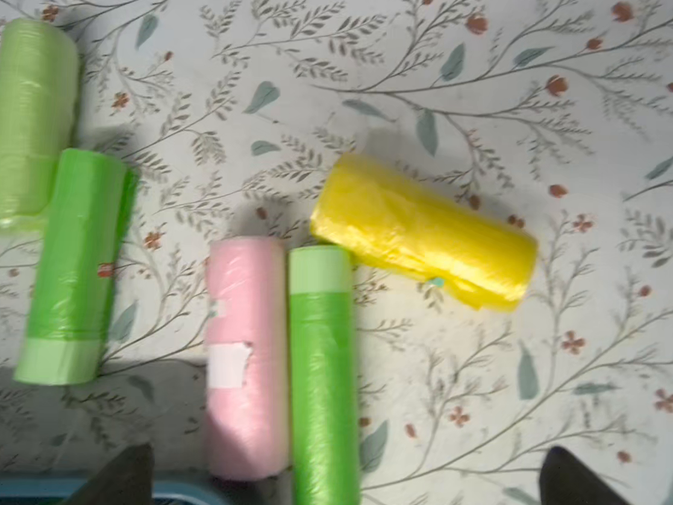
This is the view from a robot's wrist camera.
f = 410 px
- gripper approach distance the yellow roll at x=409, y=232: 0.158 m.
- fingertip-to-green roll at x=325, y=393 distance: 0.148 m.
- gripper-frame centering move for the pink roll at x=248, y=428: Left 0.059 m, down 0.104 m.
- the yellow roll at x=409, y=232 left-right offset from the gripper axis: Right 0.034 m.
